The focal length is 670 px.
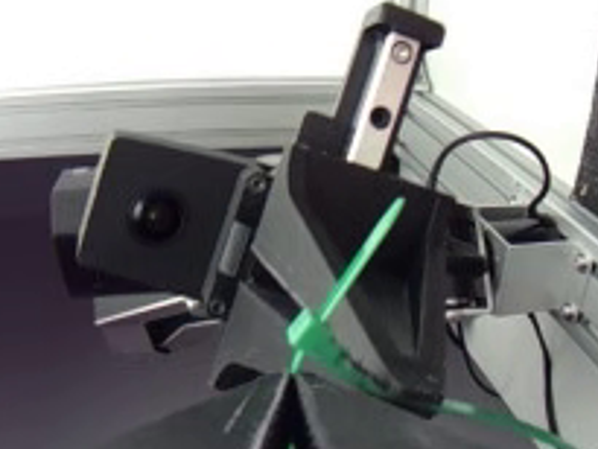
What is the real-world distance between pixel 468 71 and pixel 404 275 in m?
0.546

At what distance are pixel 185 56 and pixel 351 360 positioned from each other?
69.6 cm

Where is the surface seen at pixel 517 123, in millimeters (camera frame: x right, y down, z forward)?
(198, -91, 575)

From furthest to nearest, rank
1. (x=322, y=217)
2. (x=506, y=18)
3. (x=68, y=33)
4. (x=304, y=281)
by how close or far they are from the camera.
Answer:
(x=68, y=33) > (x=506, y=18) > (x=322, y=217) > (x=304, y=281)

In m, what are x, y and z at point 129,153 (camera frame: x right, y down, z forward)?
(-0.053, -0.022, 0.201)

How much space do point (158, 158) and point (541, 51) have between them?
0.427m

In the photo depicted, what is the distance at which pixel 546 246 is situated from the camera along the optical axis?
434mm

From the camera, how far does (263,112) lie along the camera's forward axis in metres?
0.764

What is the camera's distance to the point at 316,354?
116mm

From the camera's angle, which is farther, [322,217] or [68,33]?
[68,33]

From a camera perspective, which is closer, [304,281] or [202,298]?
[304,281]

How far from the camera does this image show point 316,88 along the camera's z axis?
775mm

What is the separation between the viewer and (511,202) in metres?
0.523

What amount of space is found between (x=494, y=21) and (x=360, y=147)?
1.558 ft

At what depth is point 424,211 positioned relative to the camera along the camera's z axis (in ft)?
0.586

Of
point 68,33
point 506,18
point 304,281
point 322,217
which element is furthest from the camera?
point 68,33

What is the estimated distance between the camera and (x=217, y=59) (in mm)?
773

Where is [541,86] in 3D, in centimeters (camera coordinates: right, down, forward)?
(20.6, -11.8, 53.2)

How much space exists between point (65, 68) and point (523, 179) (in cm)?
52.6

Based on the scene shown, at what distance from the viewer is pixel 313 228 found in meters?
0.153

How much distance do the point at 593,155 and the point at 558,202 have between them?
0.047 metres

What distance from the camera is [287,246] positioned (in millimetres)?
158

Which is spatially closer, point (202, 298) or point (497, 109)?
point (202, 298)
